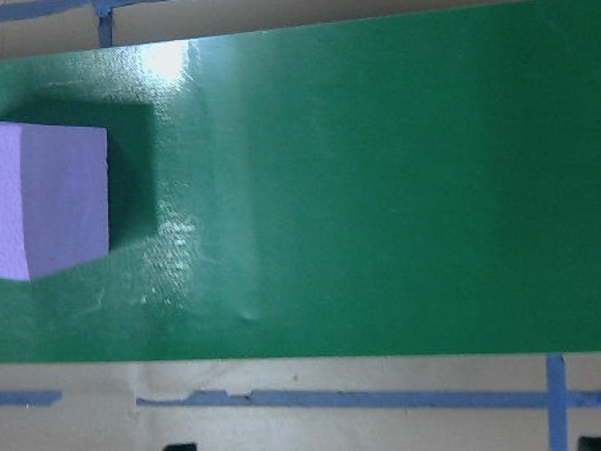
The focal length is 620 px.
**Question:** Estimate the extra distance from the camera to pixel [279, 22] compared with pixel [152, 84]. In m, please. Digits only.
**Answer:** 0.053

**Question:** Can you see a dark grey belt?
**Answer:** no

**Question:** Find the green belt. Give the pixel, then the depth in m.
**Answer:** [444, 178], 0.265 metres

